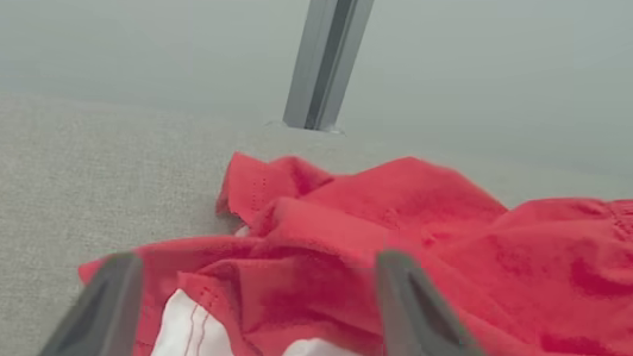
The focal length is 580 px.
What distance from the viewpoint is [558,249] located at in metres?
0.268

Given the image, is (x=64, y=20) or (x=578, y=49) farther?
(x=578, y=49)

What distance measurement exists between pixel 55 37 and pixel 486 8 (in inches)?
19.90

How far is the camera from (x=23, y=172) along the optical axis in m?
0.311

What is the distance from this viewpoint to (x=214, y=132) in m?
0.402

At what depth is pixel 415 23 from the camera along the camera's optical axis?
2.384ft

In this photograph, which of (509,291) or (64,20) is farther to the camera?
(64,20)

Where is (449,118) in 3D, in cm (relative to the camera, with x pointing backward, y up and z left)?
(-79.9, 7.7, -17.4)

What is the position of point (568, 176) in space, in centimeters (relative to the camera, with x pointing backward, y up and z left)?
(-50.4, 0.0, -20.9)

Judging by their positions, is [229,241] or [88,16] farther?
[88,16]

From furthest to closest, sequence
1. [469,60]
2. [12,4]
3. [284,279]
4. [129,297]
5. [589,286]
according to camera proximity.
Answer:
[469,60], [12,4], [589,286], [284,279], [129,297]

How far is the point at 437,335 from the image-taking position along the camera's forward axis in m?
0.085

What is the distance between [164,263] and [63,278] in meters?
0.069

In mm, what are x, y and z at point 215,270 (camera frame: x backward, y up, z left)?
(-208, -34, 37)

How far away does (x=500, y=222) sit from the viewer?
0.299 meters

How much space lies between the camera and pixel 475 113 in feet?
2.623

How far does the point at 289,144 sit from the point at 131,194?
13.6cm

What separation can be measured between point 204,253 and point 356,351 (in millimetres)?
69

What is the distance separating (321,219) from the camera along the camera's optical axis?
0.211 meters

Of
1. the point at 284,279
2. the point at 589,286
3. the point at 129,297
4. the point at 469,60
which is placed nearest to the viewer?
the point at 129,297

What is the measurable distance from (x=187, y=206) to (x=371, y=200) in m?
0.104

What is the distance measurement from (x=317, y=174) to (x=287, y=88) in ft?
1.483

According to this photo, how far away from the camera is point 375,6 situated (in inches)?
27.97
